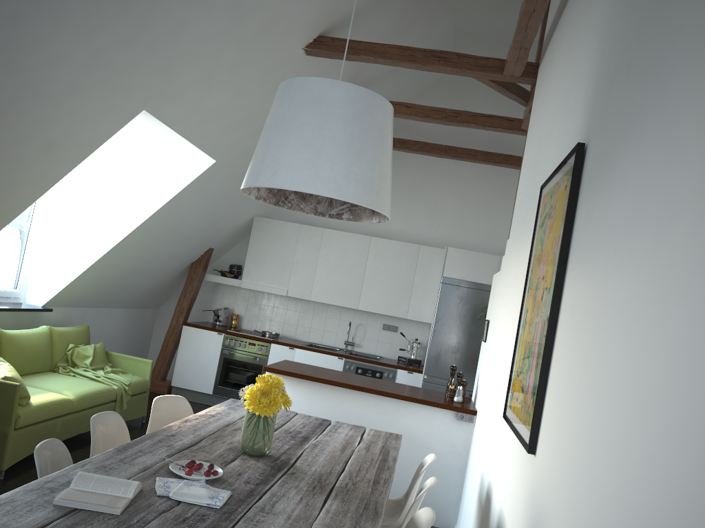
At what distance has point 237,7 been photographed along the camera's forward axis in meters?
3.98

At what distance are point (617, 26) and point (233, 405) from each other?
9.44 feet

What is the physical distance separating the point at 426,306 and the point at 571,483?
5.59m

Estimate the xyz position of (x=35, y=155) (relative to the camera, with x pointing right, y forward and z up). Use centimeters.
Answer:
(-201, 386, 69)

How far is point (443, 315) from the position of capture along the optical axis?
6931 millimetres

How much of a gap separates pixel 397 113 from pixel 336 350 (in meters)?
3.16

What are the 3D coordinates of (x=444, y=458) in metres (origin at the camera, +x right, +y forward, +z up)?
(0.70, 4.62, -1.47)

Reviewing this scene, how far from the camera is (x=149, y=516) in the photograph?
1892 mm

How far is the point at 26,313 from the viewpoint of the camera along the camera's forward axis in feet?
18.2

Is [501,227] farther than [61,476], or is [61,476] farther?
[501,227]

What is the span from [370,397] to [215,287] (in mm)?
3972

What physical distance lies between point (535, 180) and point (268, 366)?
2515mm

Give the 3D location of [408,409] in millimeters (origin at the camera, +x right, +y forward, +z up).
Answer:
(431, 4689, -1118)

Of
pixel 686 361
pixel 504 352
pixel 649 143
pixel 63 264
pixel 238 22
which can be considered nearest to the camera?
pixel 686 361

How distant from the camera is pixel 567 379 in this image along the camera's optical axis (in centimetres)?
195

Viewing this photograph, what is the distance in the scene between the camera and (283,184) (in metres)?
2.49

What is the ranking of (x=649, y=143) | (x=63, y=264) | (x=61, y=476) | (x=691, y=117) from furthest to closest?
(x=63, y=264) > (x=61, y=476) > (x=649, y=143) > (x=691, y=117)

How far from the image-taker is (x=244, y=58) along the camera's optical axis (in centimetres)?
453

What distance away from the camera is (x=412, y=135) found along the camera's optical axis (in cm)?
794

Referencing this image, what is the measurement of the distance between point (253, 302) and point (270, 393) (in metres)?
5.36

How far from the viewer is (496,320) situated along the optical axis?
14.5ft

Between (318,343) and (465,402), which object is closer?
(465,402)

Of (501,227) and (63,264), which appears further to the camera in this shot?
(501,227)
